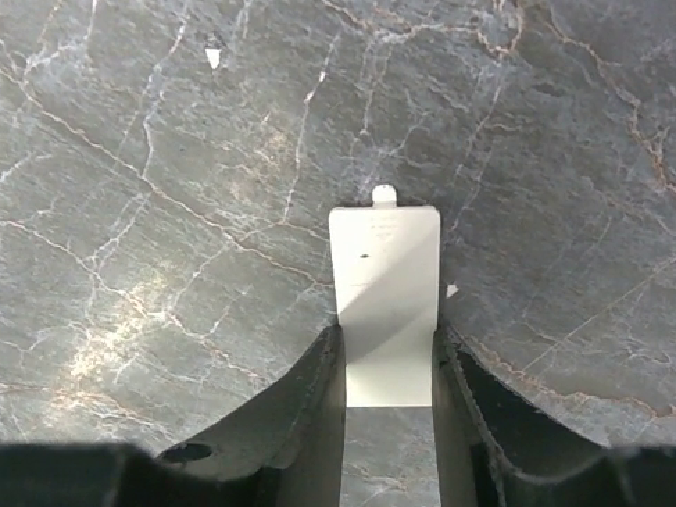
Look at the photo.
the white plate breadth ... 1.0 in
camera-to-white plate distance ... 5.5 in
